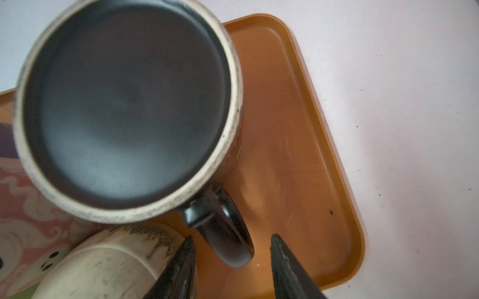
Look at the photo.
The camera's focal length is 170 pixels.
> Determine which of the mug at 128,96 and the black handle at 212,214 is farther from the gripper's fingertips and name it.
the mug
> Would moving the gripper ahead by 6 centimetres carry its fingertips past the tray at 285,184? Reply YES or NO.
NO
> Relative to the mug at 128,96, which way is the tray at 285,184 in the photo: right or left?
right
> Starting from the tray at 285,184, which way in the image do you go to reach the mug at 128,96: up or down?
up
